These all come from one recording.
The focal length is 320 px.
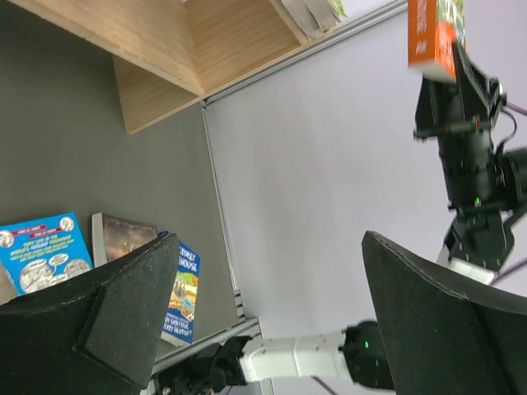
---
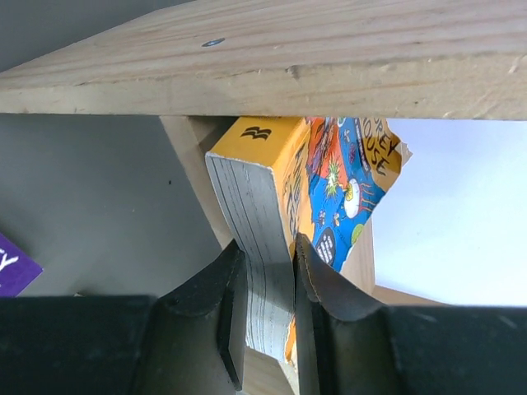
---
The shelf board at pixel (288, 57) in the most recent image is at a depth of 9 cm.
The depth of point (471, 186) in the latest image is 56 cm.
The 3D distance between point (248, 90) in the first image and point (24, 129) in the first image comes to 68 cm.
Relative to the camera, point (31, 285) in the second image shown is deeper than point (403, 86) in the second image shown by 20 cm.
